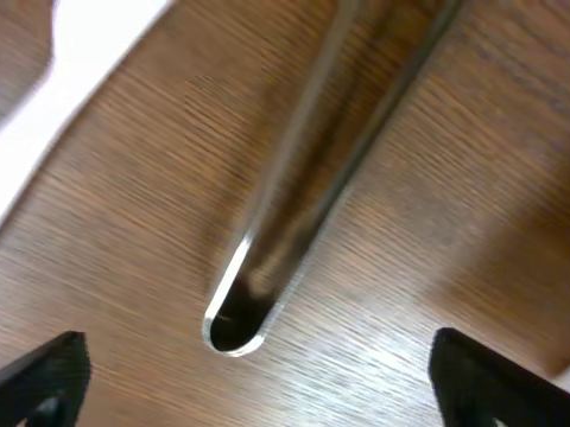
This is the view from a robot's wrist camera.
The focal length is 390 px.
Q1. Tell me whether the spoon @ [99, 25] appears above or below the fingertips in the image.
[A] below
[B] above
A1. B

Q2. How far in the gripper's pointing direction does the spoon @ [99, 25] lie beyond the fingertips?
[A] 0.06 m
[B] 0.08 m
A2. A

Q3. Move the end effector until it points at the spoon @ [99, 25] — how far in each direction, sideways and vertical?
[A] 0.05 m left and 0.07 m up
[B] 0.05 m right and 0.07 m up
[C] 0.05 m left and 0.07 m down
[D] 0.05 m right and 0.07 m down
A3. A

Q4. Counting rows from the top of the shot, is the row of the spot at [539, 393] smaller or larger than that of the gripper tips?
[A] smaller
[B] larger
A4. B

